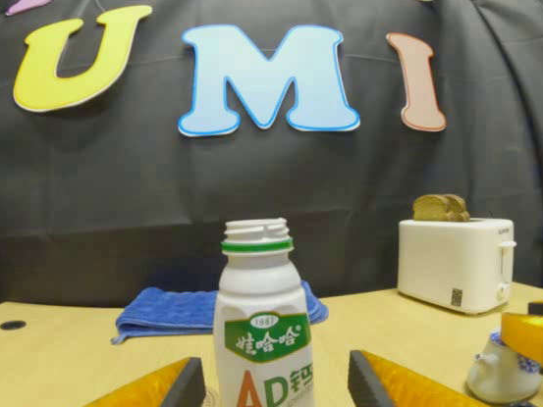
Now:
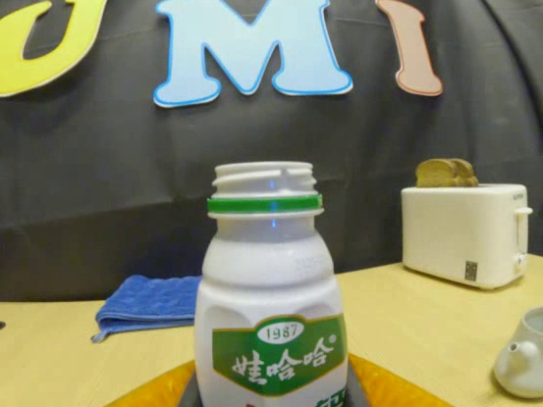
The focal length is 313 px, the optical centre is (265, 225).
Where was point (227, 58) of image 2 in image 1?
[246, 92]
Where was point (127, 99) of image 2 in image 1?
[153, 124]
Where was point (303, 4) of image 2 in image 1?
[319, 40]
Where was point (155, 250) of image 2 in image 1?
[172, 265]
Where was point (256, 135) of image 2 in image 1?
[270, 167]
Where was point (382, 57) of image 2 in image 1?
[389, 93]
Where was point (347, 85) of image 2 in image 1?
[354, 123]
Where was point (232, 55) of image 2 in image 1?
[251, 89]
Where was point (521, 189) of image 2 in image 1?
[508, 224]
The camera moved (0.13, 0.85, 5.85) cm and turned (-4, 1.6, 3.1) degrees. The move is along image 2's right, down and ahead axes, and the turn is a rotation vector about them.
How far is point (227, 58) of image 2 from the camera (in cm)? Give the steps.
Match in image 1: (246, 92)
Lens distortion: too large to triangulate
Depth ≈ 50.1 cm
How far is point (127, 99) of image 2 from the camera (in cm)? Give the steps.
Match in image 1: (153, 124)
Lens distortion: too large to triangulate
Depth ≈ 49.1 cm
